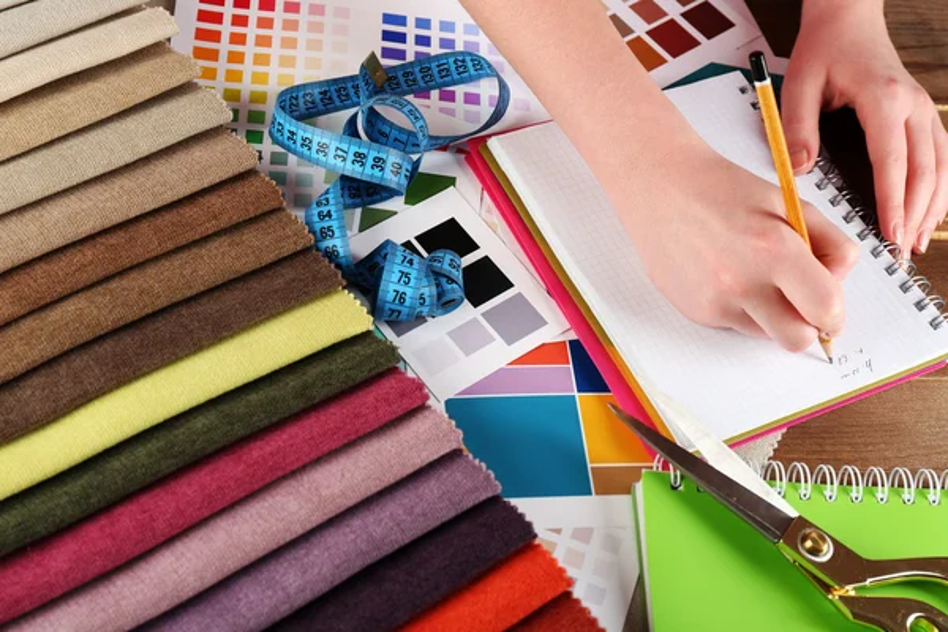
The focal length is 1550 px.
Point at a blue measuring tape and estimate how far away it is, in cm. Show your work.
Position in the image: (381, 169)
Edges: (372, 56), (391, 318)
Span in pixels = √((391 - 372)² + (318 - 56)²) = 263 px
True span ≈ 13.4 cm
Depth = focal length × true span / span in pixels = 1550 × 13.4 / 263 = 79.0 cm
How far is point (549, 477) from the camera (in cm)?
72.4
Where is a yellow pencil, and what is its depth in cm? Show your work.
Position in the image: (782, 158)
Edges: (757, 51), (830, 361)
Span in pixels = √((830 - 757)² + (361 - 51)²) = 318 px
True span ≈ 15.0 cm
Depth = focal length × true span / span in pixels = 1550 × 15.0 / 318 = 73.1 cm
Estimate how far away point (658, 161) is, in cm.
75.1
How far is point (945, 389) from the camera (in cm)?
77.6
